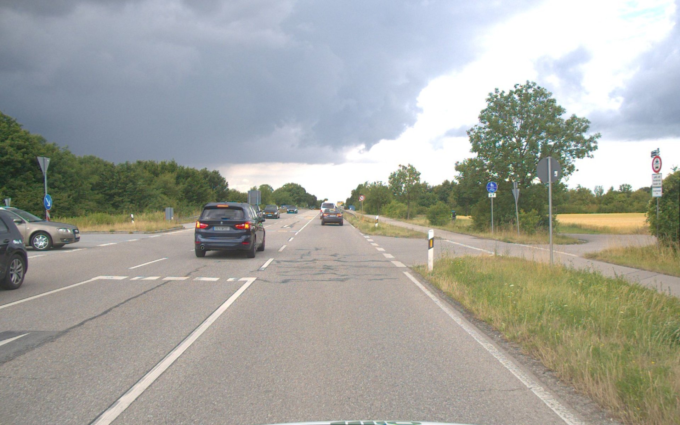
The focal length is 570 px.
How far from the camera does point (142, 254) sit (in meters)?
17.9

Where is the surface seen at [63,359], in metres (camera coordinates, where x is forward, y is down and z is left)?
(5.75, 1.44, 2.83)

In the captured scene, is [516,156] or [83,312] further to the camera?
[516,156]

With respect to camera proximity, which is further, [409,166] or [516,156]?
[409,166]

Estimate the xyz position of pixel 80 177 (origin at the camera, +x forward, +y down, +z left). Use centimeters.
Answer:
(5374, -285, 2489)

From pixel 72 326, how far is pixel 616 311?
711cm

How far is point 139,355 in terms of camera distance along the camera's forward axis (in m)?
6.00

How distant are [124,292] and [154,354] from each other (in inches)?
186

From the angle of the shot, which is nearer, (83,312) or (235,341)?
(235,341)

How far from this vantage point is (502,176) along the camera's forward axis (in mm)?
32418

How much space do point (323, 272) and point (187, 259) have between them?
5.15 meters

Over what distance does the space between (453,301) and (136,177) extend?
185ft

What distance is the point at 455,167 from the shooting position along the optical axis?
36484 millimetres

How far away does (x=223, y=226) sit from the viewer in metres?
16.8

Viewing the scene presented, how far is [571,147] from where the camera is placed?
33.5 metres

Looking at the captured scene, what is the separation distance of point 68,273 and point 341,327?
8.35 m

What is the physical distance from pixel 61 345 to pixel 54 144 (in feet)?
174

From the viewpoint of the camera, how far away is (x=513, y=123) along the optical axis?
36.4m

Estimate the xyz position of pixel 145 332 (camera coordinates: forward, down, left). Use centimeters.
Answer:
(707, 146, 247)

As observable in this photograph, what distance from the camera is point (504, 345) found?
6595mm

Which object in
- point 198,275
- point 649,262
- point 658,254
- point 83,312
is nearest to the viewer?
point 83,312

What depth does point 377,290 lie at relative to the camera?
10831mm

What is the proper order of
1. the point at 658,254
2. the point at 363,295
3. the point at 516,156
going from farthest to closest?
1. the point at 516,156
2. the point at 658,254
3. the point at 363,295
